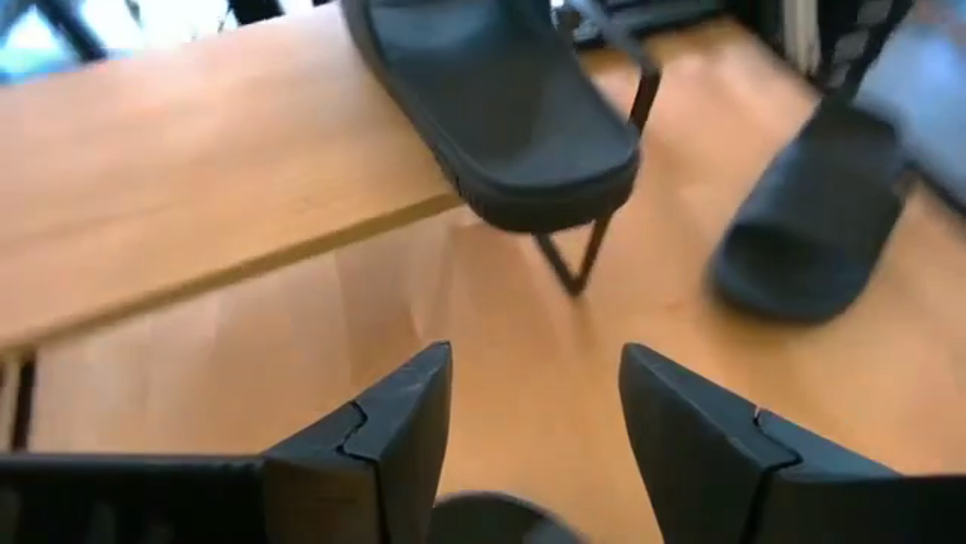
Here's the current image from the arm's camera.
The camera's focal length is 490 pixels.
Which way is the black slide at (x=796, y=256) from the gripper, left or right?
right
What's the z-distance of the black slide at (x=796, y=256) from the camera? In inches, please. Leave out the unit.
12.9
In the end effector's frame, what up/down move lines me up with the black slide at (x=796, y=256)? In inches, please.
down by 1.7
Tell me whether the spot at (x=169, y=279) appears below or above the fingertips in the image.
above
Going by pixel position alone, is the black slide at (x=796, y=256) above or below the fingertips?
above
